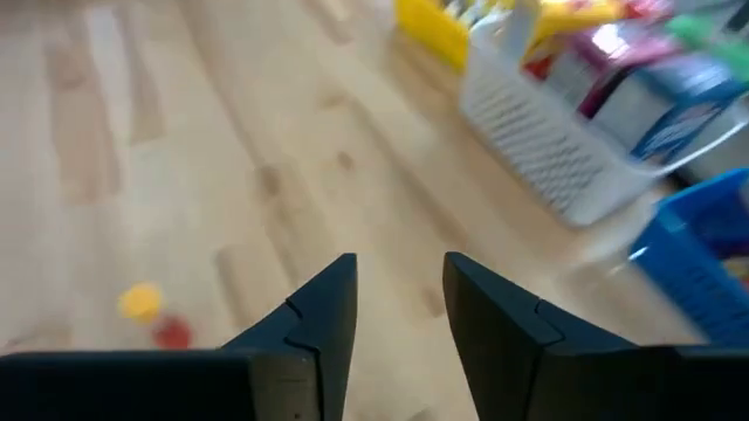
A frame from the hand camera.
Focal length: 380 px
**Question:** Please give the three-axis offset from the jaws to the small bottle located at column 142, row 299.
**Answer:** left 122 mm; down 50 mm; forward 60 mm

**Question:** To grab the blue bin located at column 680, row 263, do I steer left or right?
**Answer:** right

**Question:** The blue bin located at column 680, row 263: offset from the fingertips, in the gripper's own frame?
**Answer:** right 206 mm; down 74 mm; forward 140 mm

